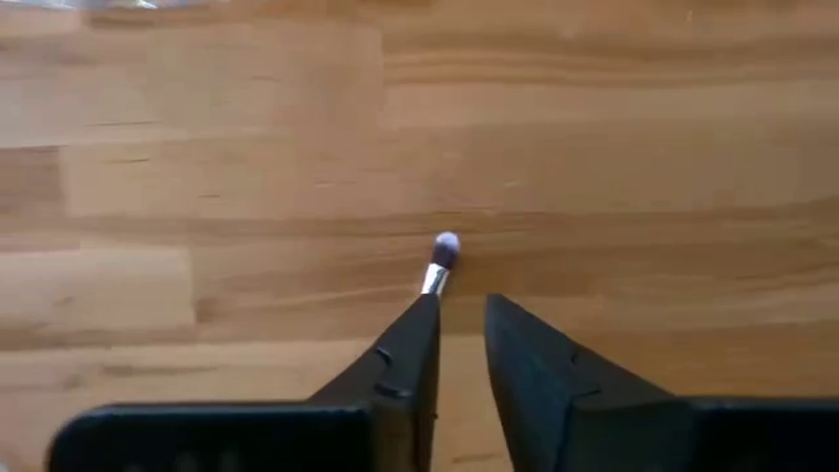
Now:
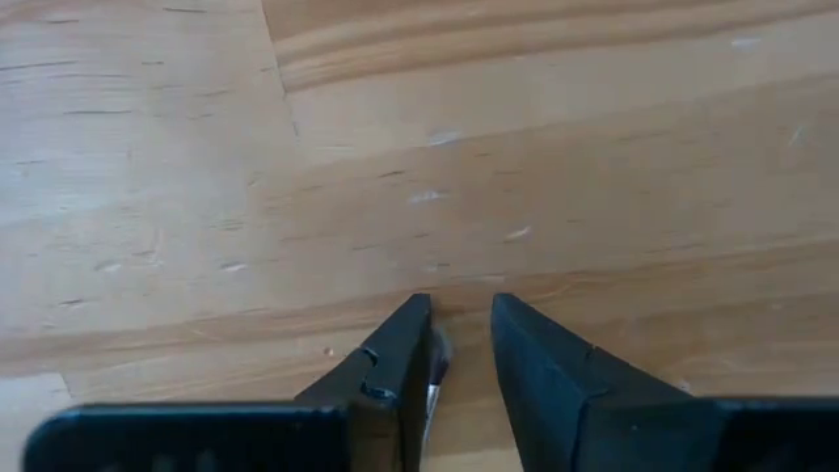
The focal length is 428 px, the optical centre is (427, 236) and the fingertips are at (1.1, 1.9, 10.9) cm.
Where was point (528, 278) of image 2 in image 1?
[513, 214]
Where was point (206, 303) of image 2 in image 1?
[303, 207]
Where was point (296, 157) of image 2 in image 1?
[382, 122]
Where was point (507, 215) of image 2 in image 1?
[506, 172]
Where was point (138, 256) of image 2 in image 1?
[259, 170]
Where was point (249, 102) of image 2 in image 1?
[363, 86]
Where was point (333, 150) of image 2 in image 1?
[406, 121]
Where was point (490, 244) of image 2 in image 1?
[492, 189]
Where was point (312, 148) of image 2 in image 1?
[393, 118]
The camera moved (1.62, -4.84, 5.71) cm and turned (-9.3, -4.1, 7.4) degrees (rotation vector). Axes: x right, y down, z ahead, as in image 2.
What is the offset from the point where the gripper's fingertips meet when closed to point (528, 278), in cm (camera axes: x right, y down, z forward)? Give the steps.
Match in image 1: (513, 214)
Lens distortion: small
Without the rotation = (513, 214) rotated by (9.3, 4.1, -7.4) degrees = (540, 129)
Disparity in y = 129 - 278 = -149 px
Pixels from centre = 129 - 236 = -107 px
Depth = (focal length * move down - pixels from centre * move ahead) / disparity = (428 * (-4.84) - (-107) * 5.71) / (-149) = (-2071.52 - (-610.97)) / (-149) = -1460.55 / (-149) = 9.8 cm
Right of the camera = (x - centre x) * depth / focal length = (528 - 427) * 9.8 / 428 = 2.3 cm
Down from the camera = (y - centre y) * depth / focal length = (278 - 236) * 9.8 / 428 = 1.0 cm
Offset = (right, down, depth) - fingertips = (2.3, 1.0, 9.8) - (1.1, 1.9, 10.9) = (1.2, -0.9, -1.1) cm
If I closed now, would that point be between the fingertips? maybe
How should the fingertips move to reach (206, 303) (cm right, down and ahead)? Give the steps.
Match in image 1: (303, 207)
Lens distortion: small
Without the rotation = (303, 207) rotated by (9.3, 4.1, -7.4) degrees = (326, 152)
Disparity in y = 152 - 303 = -151 px
Pixels from centre = 152 - 236 = -84 px
Depth = (focal length * move down - pixels from centre * move ahead) / disparity = (428 * (-4.84) - (-84) * 5.71) / (-151) = (-2071.52 - (-479.64)) / (-151) = -1591.88 / (-151) = 10.5 cm
Right of the camera = (x - centre x) * depth / focal length = (206 - 427) * 10.5 / 428 = -5.4 cm
Down from the camera = (y - centre y) * depth / focal length = (303 - 236) * 10.5 / 428 = 1.6 cm
Offset = (right, down, depth) - fingertips = (-5.4, 1.6, 10.5) - (1.1, 1.9, 10.9) = (-6.5, -0.3, -0.4) cm
If I closed now, would that point be between the fingertips? no
